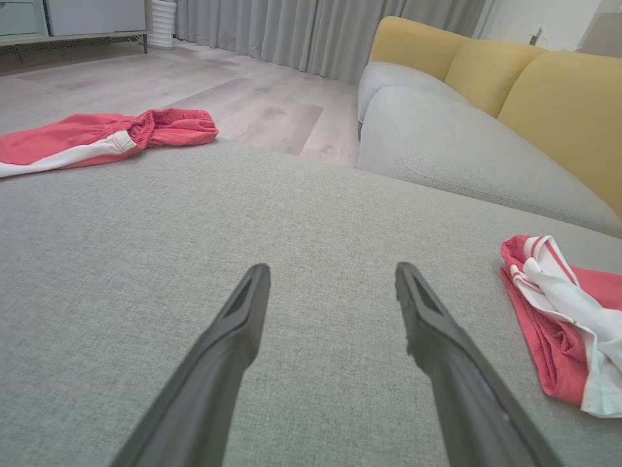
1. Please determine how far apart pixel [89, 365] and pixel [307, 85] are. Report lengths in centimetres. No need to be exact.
303
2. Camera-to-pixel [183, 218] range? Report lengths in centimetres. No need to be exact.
27
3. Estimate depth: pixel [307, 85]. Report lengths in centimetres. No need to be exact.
286
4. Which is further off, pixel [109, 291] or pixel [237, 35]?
pixel [237, 35]
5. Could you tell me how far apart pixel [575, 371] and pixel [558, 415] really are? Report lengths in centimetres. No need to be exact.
3
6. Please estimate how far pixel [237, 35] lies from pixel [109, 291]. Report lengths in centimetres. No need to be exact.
386
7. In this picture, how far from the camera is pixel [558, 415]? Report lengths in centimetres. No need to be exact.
18
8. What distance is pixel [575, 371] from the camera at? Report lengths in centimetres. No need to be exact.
19
